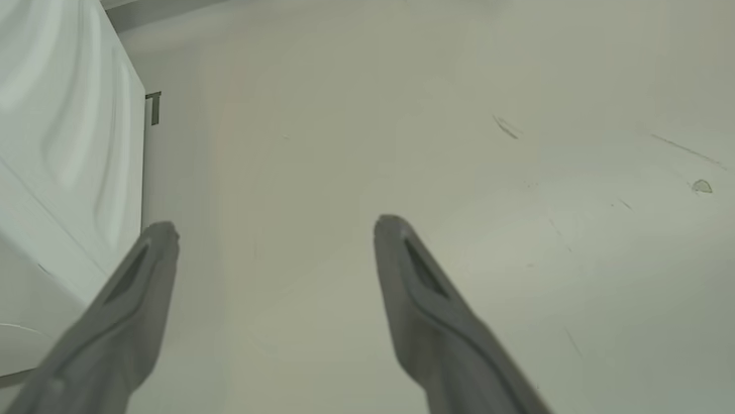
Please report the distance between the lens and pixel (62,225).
Maybe 0.379 meters.
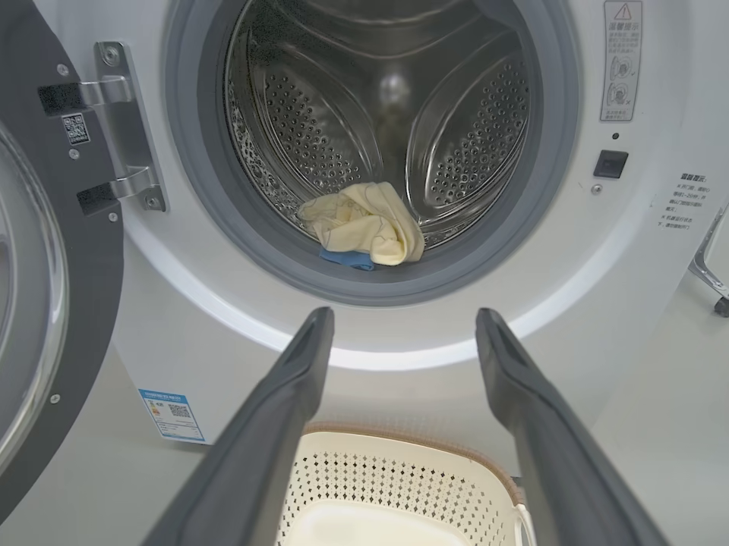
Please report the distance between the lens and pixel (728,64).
Maybe 0.210 meters.
